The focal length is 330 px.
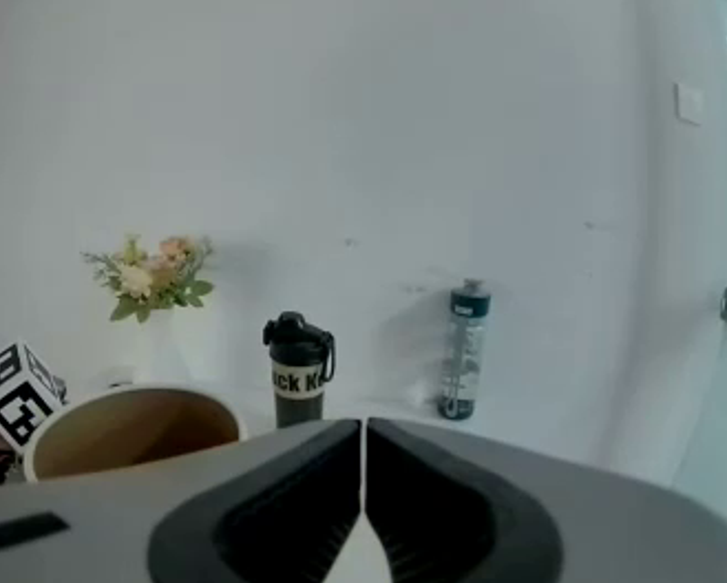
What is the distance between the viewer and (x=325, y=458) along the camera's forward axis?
8.5 centimetres

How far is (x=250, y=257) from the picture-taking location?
0.609 metres

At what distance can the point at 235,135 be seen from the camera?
0.563 metres

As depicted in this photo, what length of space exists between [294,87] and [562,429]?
90.5 cm

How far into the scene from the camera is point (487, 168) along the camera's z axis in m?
0.561

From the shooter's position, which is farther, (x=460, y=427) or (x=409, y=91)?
(x=460, y=427)

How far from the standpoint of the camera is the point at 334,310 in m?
0.625

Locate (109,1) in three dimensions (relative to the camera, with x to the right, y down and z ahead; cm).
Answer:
(-61.3, -67.3, 49.6)

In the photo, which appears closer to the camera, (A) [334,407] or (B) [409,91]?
(B) [409,91]

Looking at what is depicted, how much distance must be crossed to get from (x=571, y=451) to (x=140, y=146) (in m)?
1.163

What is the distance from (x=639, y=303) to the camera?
601 mm

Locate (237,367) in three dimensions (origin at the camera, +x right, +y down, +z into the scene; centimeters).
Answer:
(-25.6, 15.9, 65.5)

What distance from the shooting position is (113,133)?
567 millimetres

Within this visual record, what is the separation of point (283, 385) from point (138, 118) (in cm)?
61.6

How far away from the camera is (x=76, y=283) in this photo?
63.8 centimetres

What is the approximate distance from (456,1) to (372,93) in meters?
0.265

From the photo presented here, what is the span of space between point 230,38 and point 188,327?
0.595 m

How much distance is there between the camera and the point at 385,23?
0.509 meters

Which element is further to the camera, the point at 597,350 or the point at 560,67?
the point at 597,350

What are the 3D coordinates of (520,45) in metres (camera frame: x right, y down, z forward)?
(0.308, -0.470, 0.506)

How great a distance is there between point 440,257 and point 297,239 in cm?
26.6
